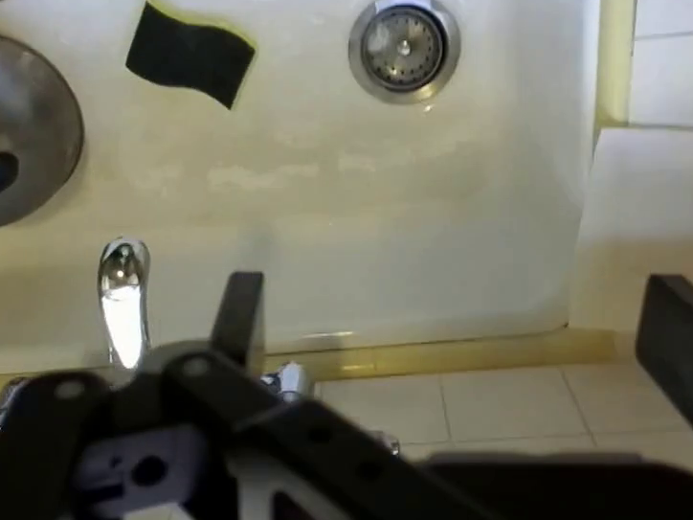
3 centimetres wide hole, the sponge pass or not
no
Before I go further, how long is the sponge? A rough figure will do. Write numbers in words.
twelve centimetres
